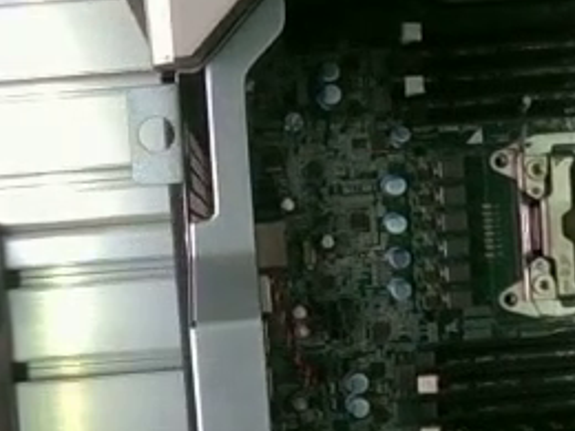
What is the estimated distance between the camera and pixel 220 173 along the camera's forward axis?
0.217m

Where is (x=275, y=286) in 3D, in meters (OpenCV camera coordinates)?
(-0.005, 0.027, 0.332)

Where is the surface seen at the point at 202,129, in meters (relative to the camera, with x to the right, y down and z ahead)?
(-0.021, -0.021, 0.218)

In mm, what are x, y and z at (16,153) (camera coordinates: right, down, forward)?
(-113, -25, 364)

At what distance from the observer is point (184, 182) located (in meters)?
0.217

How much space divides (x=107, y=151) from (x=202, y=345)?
18.3cm

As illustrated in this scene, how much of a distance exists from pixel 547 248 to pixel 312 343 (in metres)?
0.101

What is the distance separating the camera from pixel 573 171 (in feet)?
1.157

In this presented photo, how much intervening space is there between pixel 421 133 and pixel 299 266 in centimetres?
7.2

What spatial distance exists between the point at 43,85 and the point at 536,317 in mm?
224

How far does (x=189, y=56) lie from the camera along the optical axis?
0.207m

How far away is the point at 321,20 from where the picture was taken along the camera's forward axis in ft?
1.157

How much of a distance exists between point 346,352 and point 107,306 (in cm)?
10.2

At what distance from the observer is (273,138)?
0.352 metres

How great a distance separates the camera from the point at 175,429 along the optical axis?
0.362m

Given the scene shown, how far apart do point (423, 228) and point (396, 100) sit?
0.052 metres

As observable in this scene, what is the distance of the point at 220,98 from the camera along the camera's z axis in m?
0.218

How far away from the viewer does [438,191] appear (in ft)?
1.142
